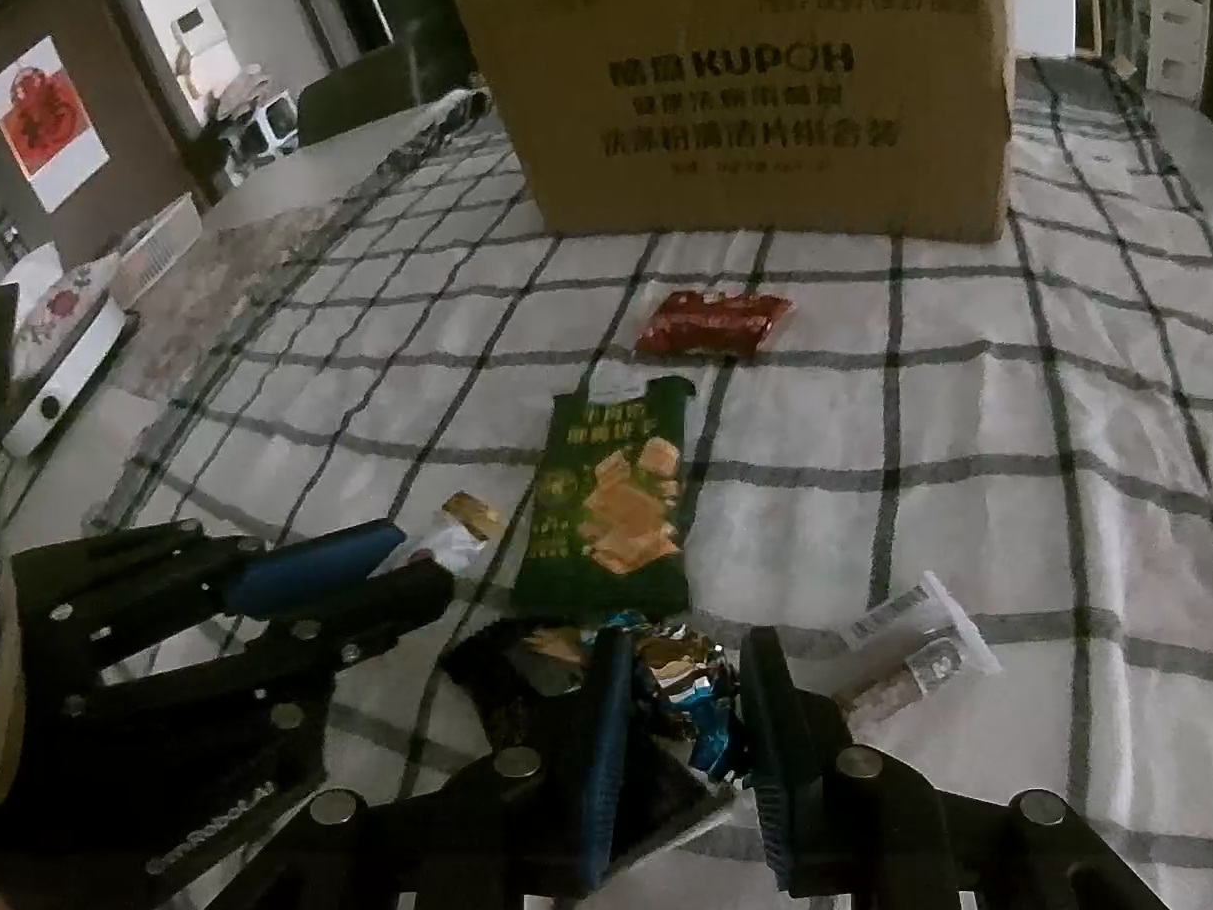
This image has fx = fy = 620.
Question: Looking at this photo, what's the depth of the green packet at pixel column 606, row 537? Roughly is fine.
Answer: 17 cm

Question: Looking at this photo, what's the depth of the red snack packet at pixel column 695, row 320? Roughly is fine.
Answer: 22 cm

Question: Looking at this photo, what's the depth of the cardboard box at pixel column 806, row 67? Roughly is fine.
Answer: 20 cm

Question: need width of the red snack packet at pixel column 695, row 320
Roughly is fine.
Answer: 2 cm

